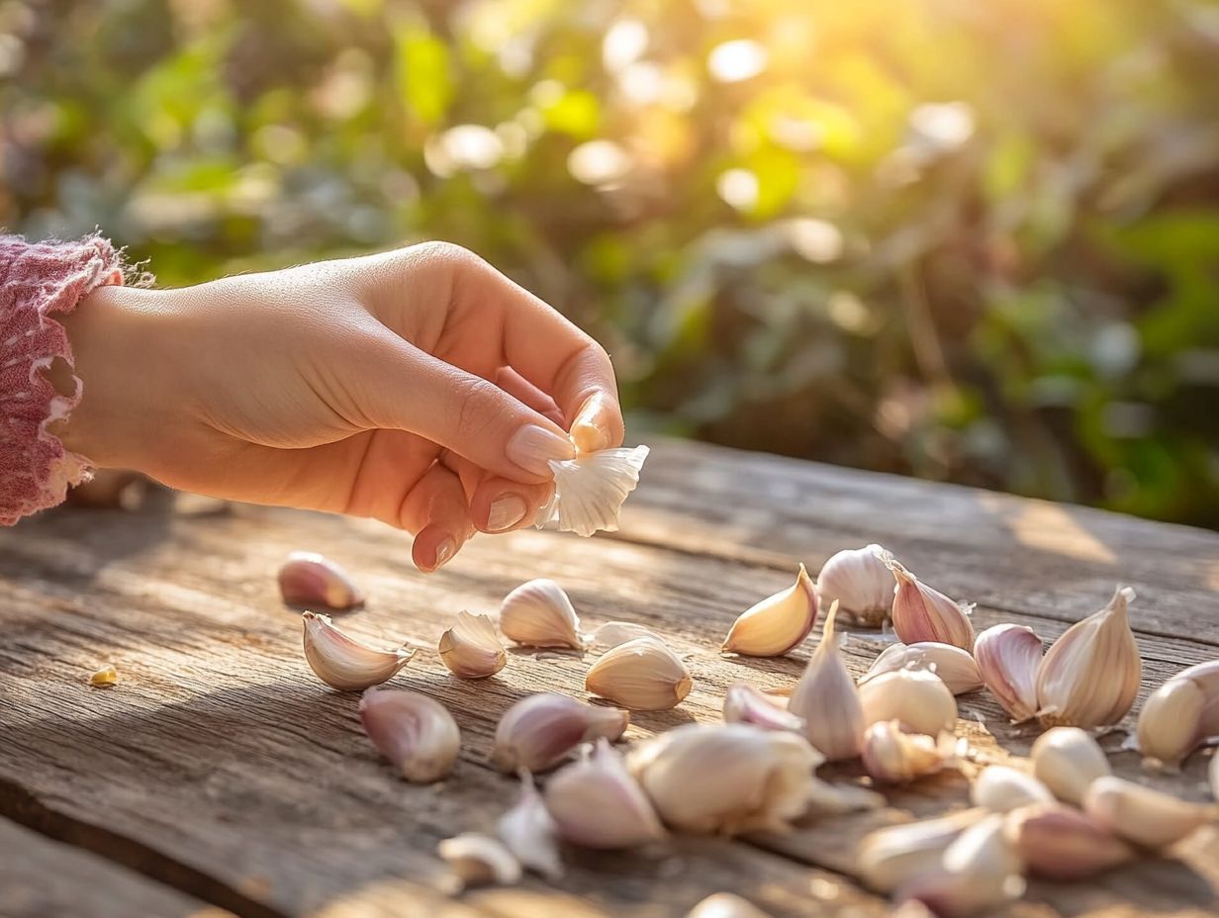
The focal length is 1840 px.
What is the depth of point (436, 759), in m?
0.412
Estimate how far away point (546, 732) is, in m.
0.419
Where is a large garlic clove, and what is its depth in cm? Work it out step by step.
Pixel: (1091, 670)
Endpoints: (1061, 724), (1134, 592)
Apparent size = √((1134 − 1061)² + (724 − 592)²) = 151 px
True size ≈ 3.6 cm
Depth = focal length × true size ÷ apparent size = 1840 × 3.6 ÷ 151 = 43.9 cm
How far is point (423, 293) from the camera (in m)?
0.557
